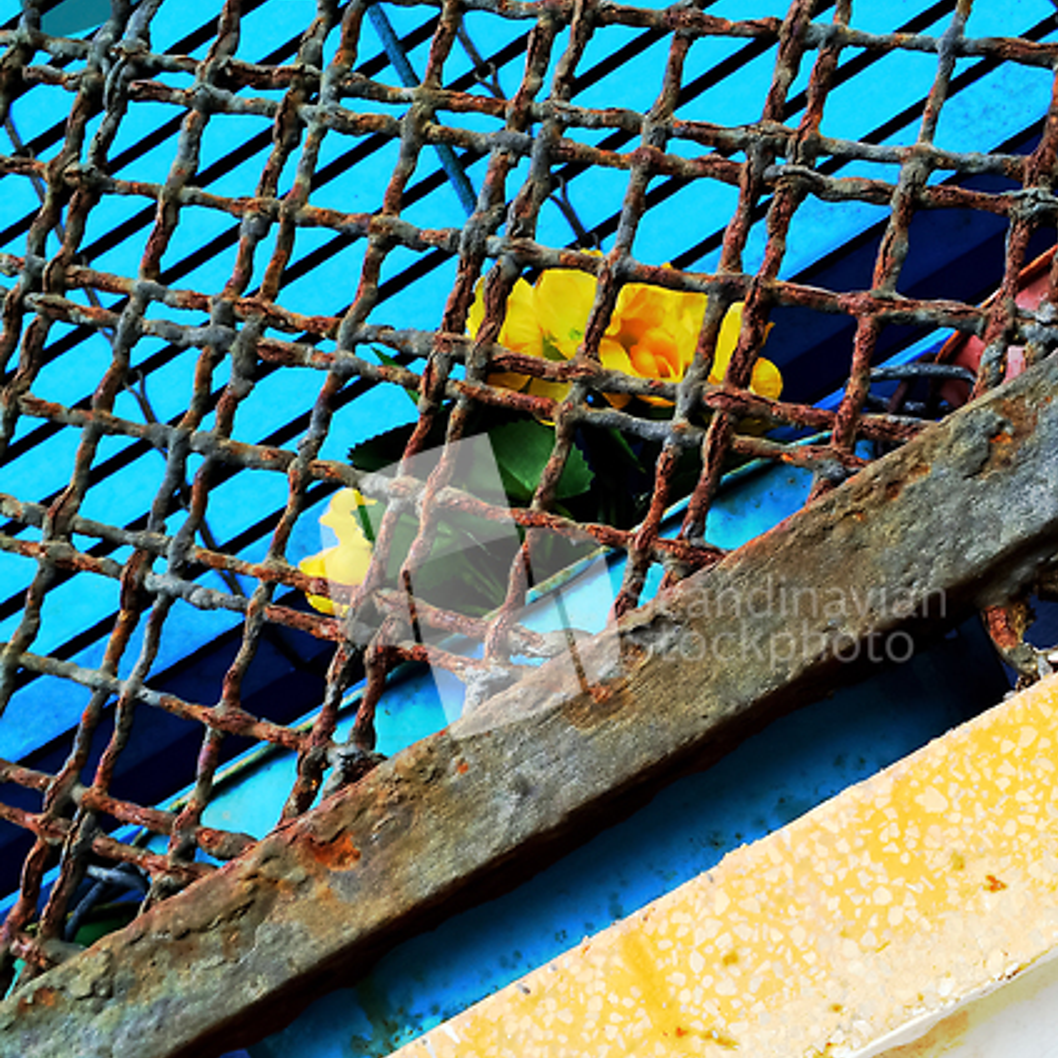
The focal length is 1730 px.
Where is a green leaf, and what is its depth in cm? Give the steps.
Position in the image: (534, 458)
Endpoints: (488, 433), (586, 488)
Apparent size = sqrt((586 - 488)**2 + (488 - 433)**2) = 112 px
Real size ~ 4.4 cm
Distance from the camera = focal length * real size / apparent size = 1730 * 4.4 / 112 = 68.0 cm
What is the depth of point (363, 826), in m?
0.606
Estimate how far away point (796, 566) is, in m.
0.587
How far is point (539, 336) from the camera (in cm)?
68.0
